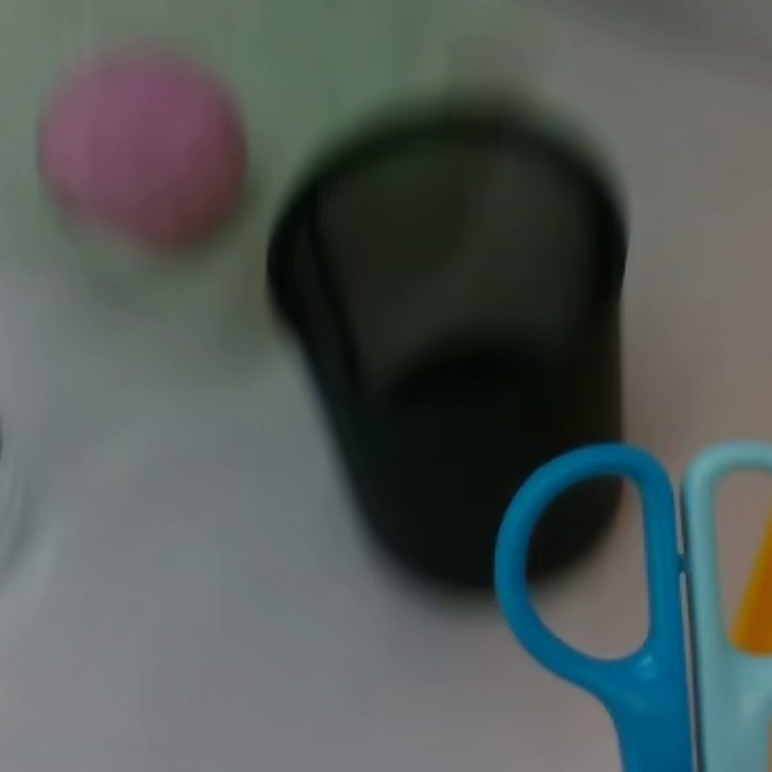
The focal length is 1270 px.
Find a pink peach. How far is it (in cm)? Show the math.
Pixel: (141, 149)
Edges: (46, 103), (245, 189)
Span in pixels = sqrt((245 - 46)^2 + (189 - 103)^2) = 217 px
Actual span ≈ 6.8 cm
Depth = focal length * actual span / span in pixels = 1270 * 6.8 / 217 = 39.8 cm
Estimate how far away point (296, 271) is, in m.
0.302
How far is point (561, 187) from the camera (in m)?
0.306
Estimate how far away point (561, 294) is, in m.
0.334
